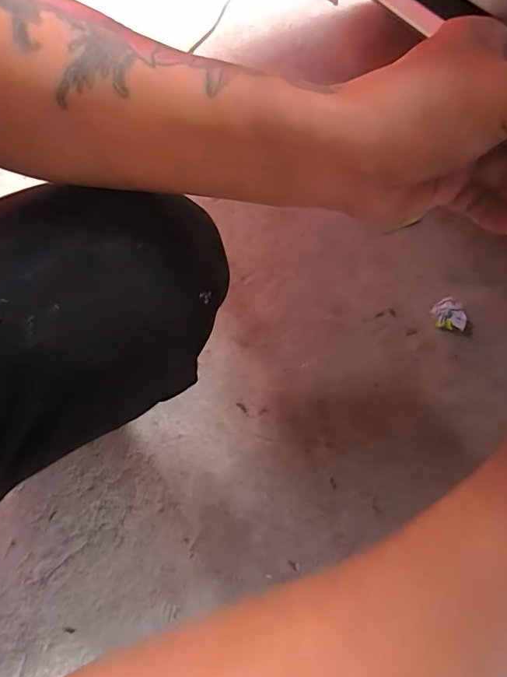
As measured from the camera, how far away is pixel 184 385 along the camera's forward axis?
12.42 inches

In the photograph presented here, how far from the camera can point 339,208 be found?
0.20 meters

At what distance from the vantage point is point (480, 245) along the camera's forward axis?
2.363 ft

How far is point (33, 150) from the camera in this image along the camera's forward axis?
0.734 ft

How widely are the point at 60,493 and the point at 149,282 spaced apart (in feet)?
1.41

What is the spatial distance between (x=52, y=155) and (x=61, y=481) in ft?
1.51

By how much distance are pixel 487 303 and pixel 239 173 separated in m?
0.59

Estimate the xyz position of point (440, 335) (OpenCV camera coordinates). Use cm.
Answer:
(27.9, -0.5, 64.0)

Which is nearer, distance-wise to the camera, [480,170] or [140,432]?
[480,170]

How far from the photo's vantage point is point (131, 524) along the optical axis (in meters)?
0.55

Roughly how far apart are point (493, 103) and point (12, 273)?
237mm

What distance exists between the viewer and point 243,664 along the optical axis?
0.455 feet

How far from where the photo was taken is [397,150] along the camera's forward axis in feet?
0.55

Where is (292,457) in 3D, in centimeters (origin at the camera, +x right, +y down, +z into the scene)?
(5.1, 14.8, 56.5)

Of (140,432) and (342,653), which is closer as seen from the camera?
(342,653)

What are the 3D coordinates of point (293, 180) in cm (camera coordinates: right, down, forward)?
(1.9, -7.2, 19.6)

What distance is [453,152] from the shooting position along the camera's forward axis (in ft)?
0.54

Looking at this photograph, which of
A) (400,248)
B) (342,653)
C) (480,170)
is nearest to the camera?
(342,653)

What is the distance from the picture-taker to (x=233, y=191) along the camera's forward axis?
0.22m

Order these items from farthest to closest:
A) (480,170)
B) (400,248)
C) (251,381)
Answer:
(400,248), (251,381), (480,170)

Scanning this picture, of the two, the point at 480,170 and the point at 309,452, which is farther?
the point at 309,452

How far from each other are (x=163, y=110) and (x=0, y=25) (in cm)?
7.9

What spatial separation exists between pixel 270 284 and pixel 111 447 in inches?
12.76
